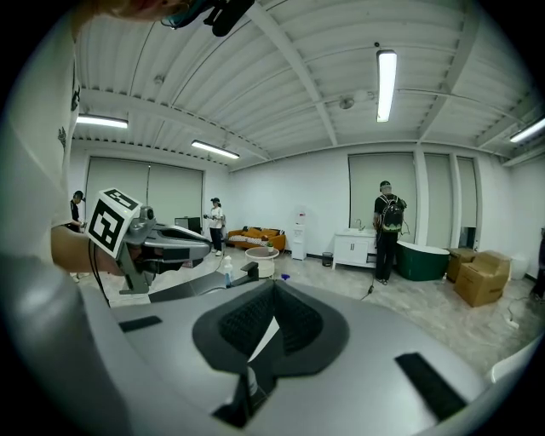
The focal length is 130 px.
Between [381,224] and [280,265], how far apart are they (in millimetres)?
2195

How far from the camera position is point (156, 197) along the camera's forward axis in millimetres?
3053

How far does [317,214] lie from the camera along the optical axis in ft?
10.546

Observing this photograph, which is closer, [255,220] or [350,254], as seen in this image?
[350,254]

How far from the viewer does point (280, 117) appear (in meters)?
2.072

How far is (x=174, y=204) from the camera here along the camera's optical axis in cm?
355.0

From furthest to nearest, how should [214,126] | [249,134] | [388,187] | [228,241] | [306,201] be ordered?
[228,241] → [306,201] → [249,134] → [214,126] → [388,187]

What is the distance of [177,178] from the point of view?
352.7cm

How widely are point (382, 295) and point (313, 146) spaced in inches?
134.62

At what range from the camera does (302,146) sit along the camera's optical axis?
3.109 m

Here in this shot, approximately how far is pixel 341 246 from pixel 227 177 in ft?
15.410

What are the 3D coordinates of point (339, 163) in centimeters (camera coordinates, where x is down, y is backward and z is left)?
(-136.2, -283.1, -160.0)

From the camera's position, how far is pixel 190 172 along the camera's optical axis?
3.860m

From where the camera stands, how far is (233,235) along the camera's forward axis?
4.345 m

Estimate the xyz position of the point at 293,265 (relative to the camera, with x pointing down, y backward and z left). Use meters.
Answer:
(1.091, -2.857, -0.438)

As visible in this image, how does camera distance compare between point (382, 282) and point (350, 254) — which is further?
point (350, 254)

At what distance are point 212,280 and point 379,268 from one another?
255.1 centimetres

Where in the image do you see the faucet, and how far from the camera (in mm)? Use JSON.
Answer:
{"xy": [249, 267], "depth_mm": 596}

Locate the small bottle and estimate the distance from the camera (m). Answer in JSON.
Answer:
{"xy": [227, 271], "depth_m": 0.707}
